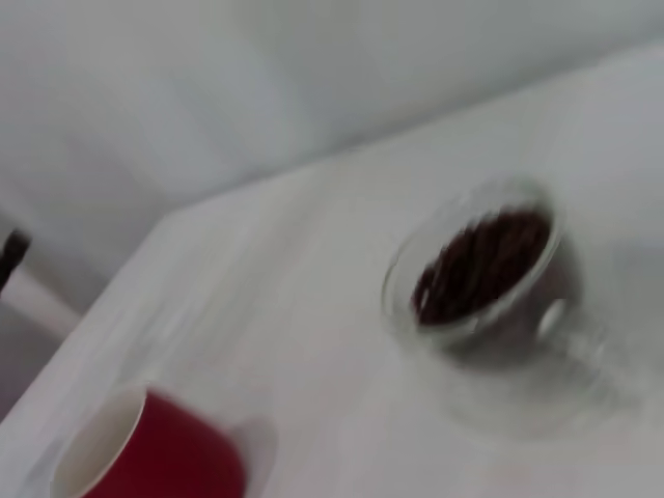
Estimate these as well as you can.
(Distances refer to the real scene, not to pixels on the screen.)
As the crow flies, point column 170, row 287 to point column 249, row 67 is 0.271 metres.
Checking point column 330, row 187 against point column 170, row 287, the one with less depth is point column 330, row 187.
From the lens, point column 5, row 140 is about 1.002 metres away.
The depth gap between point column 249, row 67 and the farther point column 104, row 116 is 0.192 metres.
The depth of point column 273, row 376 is 0.459 metres.
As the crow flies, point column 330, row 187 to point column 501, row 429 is 0.367 metres.
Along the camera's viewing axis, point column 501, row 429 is 0.294 metres out.
